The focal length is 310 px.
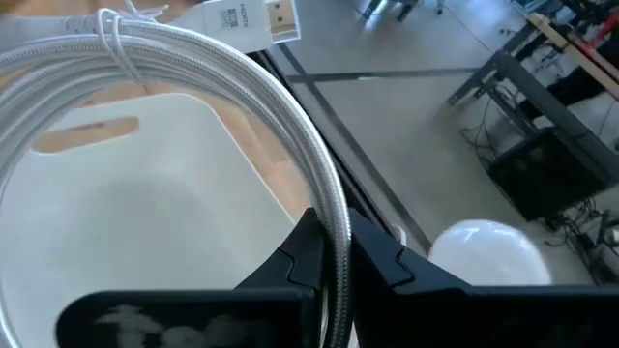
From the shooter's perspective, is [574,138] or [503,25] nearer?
[574,138]

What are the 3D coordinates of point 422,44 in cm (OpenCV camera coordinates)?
(111.9, -124.5, 306.9)

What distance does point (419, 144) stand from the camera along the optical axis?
2082 millimetres

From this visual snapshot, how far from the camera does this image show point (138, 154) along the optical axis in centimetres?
21.6

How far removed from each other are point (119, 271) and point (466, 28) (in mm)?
4589

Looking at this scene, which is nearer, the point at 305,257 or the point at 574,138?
the point at 305,257

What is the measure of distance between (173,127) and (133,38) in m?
0.127

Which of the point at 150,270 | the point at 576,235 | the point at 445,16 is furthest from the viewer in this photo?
the point at 445,16

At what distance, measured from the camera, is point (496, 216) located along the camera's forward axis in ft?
6.598

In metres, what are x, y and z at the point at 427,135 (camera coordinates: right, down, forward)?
(0.837, -0.251, 2.193)

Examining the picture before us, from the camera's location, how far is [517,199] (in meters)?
2.121

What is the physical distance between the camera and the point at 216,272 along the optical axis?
0.231 m

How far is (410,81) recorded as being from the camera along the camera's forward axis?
2.521m

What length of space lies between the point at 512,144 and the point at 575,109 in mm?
472

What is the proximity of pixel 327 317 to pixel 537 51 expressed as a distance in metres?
3.191

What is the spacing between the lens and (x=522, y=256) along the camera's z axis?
6.20 inches

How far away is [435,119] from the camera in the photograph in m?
2.361
